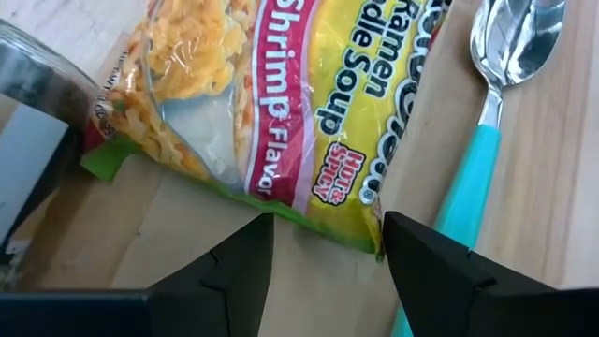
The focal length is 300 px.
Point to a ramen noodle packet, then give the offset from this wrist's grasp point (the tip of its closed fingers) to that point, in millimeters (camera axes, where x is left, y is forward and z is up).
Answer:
(282, 104), offset (16, -17, 40)

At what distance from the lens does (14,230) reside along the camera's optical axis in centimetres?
8.6

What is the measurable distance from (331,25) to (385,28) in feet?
0.056

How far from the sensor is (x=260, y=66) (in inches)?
3.69

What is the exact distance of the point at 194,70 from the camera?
0.303 feet

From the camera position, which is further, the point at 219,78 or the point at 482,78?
the point at 482,78

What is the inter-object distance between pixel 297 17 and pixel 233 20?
20 millimetres

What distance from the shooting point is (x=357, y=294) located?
0.116 metres

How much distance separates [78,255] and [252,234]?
72 mm

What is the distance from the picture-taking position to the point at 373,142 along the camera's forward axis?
9.2 cm

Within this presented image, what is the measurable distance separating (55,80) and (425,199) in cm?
13.3

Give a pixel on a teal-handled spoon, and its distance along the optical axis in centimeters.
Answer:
(487, 140), 12.2 centimeters

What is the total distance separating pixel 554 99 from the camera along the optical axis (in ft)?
0.470

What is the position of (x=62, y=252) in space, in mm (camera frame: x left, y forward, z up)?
(87, 108, -29)

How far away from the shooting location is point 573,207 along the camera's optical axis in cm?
13.3

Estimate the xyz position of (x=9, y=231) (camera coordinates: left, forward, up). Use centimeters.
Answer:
(8.2, 8.4, -1.7)

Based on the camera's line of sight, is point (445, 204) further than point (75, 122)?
Yes

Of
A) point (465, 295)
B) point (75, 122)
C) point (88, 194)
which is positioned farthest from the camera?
point (88, 194)

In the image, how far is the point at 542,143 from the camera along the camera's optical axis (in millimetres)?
138
